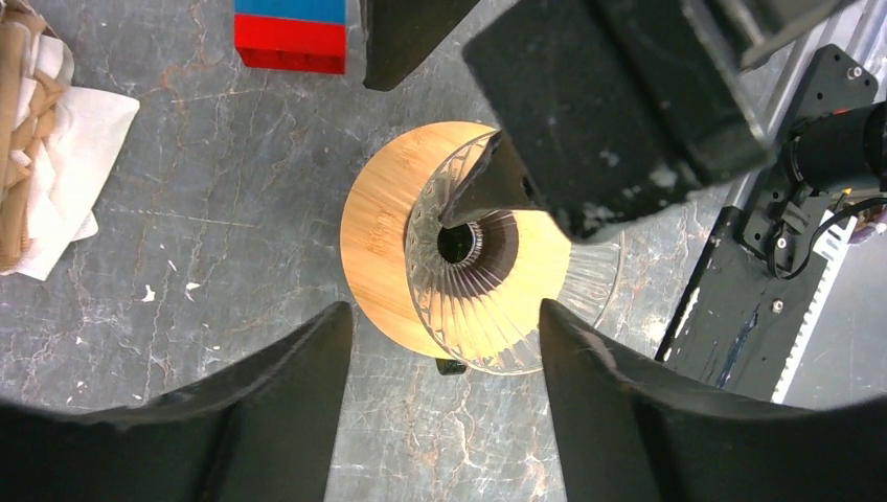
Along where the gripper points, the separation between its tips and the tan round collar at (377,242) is 0.062m.
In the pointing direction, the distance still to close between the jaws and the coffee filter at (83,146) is 0.138m.
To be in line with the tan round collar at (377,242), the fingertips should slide 0.033m to the left.
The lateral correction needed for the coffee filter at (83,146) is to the left.
